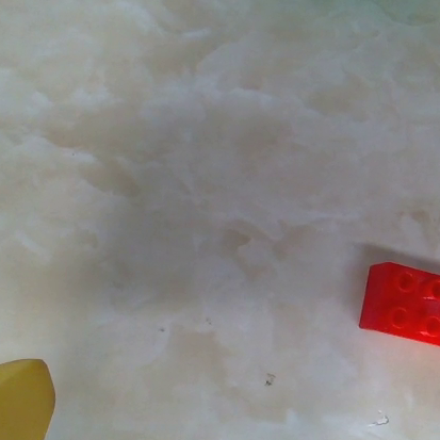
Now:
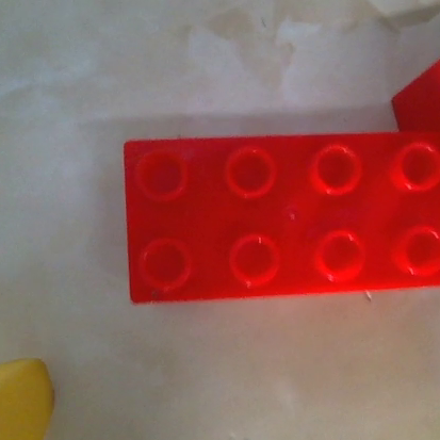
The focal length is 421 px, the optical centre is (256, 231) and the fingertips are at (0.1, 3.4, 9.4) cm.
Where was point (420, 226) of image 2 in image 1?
out of view
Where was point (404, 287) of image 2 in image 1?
out of view
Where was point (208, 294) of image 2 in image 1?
[409, 335]
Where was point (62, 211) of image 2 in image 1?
[329, 278]
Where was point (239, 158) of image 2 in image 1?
[435, 283]
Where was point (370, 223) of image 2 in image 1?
out of view
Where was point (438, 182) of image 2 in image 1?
out of view
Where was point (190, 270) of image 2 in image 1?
[407, 323]
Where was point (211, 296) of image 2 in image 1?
[410, 336]
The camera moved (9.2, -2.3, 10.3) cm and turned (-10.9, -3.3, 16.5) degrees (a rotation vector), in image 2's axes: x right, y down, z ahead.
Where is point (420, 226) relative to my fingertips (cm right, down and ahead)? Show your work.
In image 1: out of view, so can't triangulate
Depth by eye ≈ 8.0 cm
Right of the camera = (x - centre x) · depth / focal length = (420 - 256) · 8.0 / 421 = 3.1 cm
Down from the camera = (y - centre y) · depth / focal length = (226 - 231) · 8.0 / 421 = -0.1 cm
From the fingertips = (right, down, depth) - fingertips = (3.1, -0.1, 8.0) - (0.1, 3.4, 9.4) = (3.0, -3.5, -1.4) cm
If I closed now, would that point be between the fingertips? no
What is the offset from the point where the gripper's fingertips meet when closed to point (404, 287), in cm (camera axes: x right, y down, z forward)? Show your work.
In image 1: out of view, so can't triangulate
Depth by eye ≈ 8.1 cm
Right of the camera = (x - centre x) · depth / focal length = (404 - 256) · 8.1 / 421 = 2.8 cm
Down from the camera = (y - centre y) · depth / focal length = (287 - 231) · 8.1 / 421 = 1.1 cm
From the fingertips = (right, down, depth) - fingertips = (2.8, 1.1, 8.1) - (0.1, 3.4, 9.4) = (2.7, -2.3, -1.3) cm
If I closed now, would that point be between the fingertips? no
